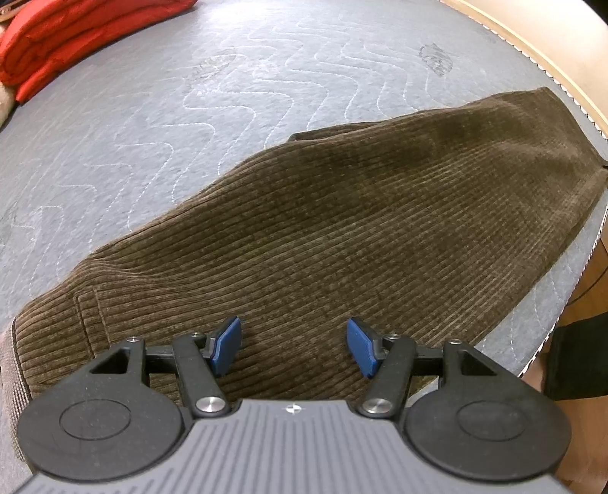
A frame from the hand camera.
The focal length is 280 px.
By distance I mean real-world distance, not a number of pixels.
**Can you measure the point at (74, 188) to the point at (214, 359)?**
30.7 centimetres

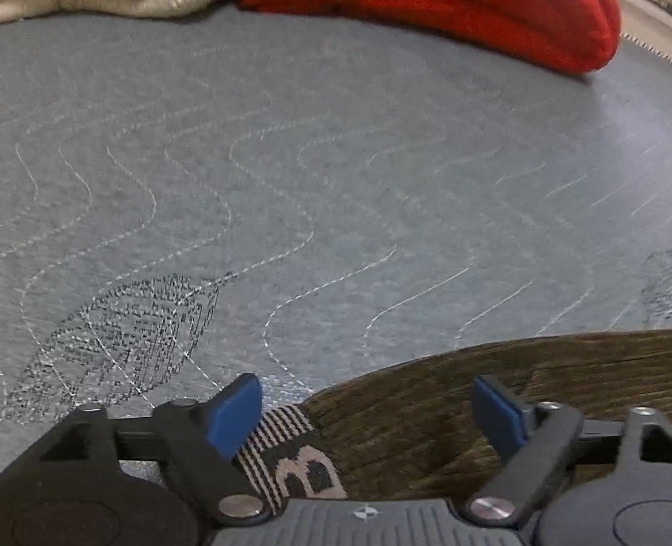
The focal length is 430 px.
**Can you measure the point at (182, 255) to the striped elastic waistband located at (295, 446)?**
14.5 centimetres

